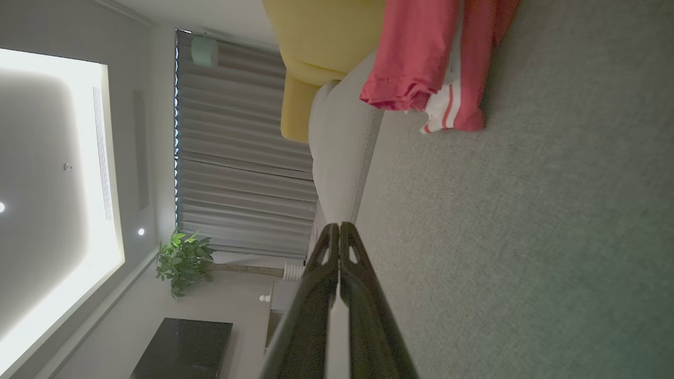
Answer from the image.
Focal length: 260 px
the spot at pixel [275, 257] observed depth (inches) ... 168.9
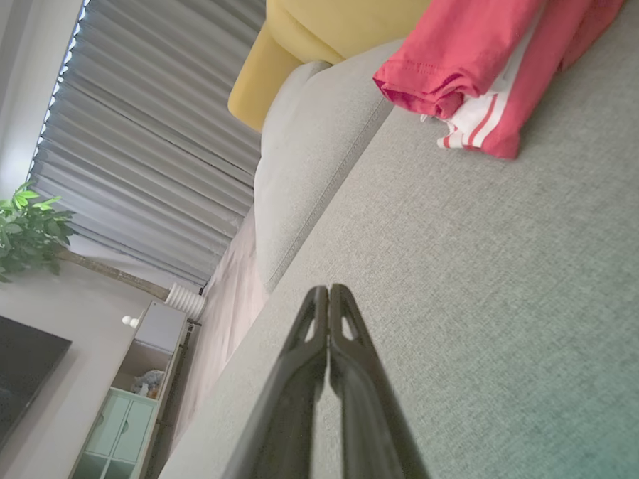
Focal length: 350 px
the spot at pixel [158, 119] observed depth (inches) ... 137.2
